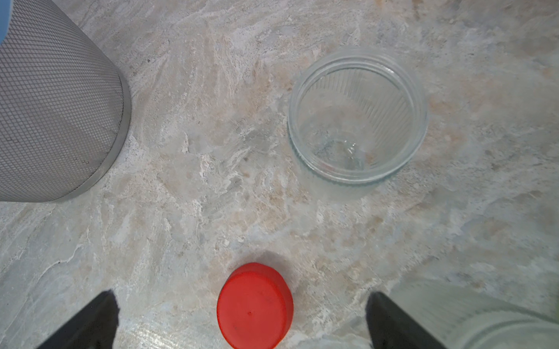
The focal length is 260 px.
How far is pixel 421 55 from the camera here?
0.989ft

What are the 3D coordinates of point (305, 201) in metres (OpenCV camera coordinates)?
(0.025, 0.026, 0.283)

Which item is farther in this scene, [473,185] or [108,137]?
[108,137]

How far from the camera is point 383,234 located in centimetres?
27.0

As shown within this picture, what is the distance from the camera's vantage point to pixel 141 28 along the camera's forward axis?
0.35 m

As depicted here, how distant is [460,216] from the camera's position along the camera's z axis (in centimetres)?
26.7

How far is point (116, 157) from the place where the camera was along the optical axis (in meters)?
0.31

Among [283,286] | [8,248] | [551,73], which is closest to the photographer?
[283,286]

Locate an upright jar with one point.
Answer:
[358,118]

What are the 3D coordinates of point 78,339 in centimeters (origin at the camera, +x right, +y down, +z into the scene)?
(-5.7, 4.4, 6.9)

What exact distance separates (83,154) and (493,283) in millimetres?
419

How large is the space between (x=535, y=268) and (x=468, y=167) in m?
0.09

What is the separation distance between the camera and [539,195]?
26.5cm

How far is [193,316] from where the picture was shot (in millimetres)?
272

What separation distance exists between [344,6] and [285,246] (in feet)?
0.91

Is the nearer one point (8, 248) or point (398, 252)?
point (398, 252)

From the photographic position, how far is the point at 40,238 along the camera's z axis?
30.6 centimetres

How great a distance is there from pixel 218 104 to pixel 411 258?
10.10 inches
